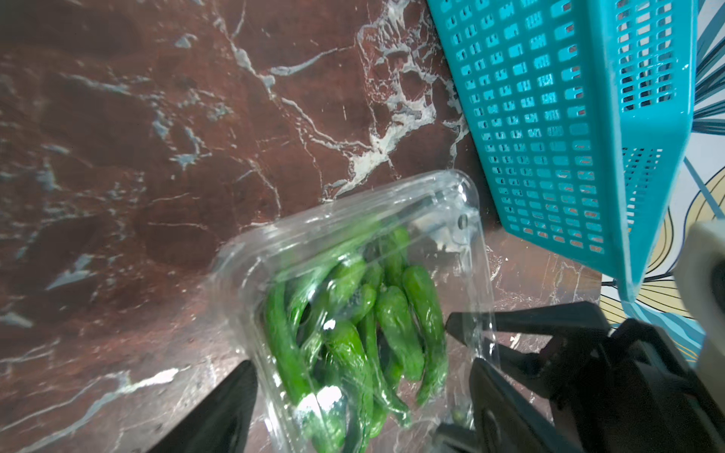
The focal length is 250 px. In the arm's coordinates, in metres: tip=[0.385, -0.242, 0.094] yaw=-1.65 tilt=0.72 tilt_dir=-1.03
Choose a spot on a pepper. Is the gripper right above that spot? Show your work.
Pepper: at (394, 316)
Going straight down, the gripper lands at: (310, 322)
Gap right in the image ≈ 0.043 m
Gap up in the image ≈ -0.002 m
Image right, in the arm's axes = (cos(yaw), sin(yaw)) = (cos(-1.65), sin(-1.65)) = (-0.079, -0.997)
Image up, in the arm's axes = (-sin(yaw), cos(yaw)) = (0.997, -0.079)
Move = gap right × image right + gap up × image up = 0.043 × (-0.079, -0.997) + (-0.002) × (0.997, -0.079) = (-0.005, -0.043) m
Goal = tip + move = (0.385, -0.242) + (-0.005, -0.043) = (0.380, -0.285) m
Distance to move = √((-0.005)² + (-0.043)²) = 0.043 m
Lined up (within 0.02 m)? 0.043 ≥ 0.02, so no
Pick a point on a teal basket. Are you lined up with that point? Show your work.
Teal basket: at (572, 74)
Going straight down, the gripper lands at: (310, 322)
Gap right in the image ≈ 0.127 m
Gap up in the image ≈ 0.125 m
Image right, in the arm's axes = (cos(yaw), sin(yaw)) = (cos(-1.65), sin(-1.65)) = (-0.079, -0.997)
Image up, in the arm's axes = (-sin(yaw), cos(yaw)) = (0.997, -0.079)
Move = gap right × image right + gap up × image up = 0.127 × (-0.079, -0.997) + 0.125 × (0.997, -0.079) = (0.115, -0.136) m
Goal = tip + move = (0.385, -0.242) + (0.115, -0.136) = (0.500, -0.378) m
Distance to move = √(0.115² + (-0.136)²) = 0.178 m
Lined up (within 0.02 m)? 0.178 ≥ 0.02, so no
